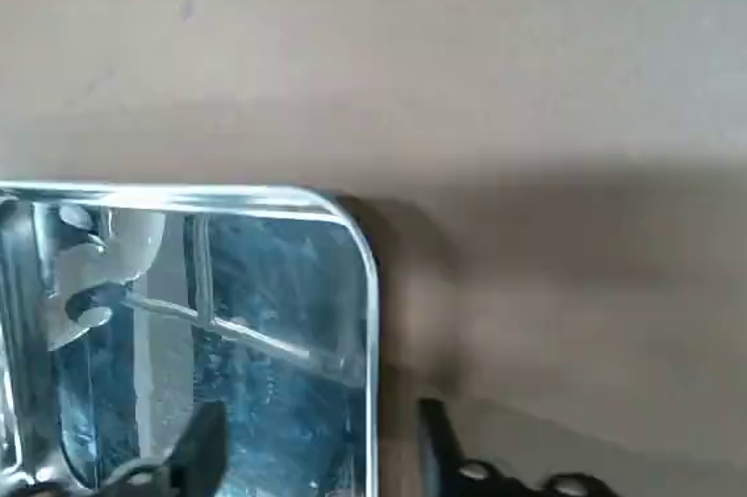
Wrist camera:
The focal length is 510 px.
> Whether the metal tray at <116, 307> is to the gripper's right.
no
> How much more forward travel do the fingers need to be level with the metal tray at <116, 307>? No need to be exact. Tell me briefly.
Still 87 millimetres.
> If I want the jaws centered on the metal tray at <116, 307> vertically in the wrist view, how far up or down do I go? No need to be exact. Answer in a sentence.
Move 12 millimetres up.
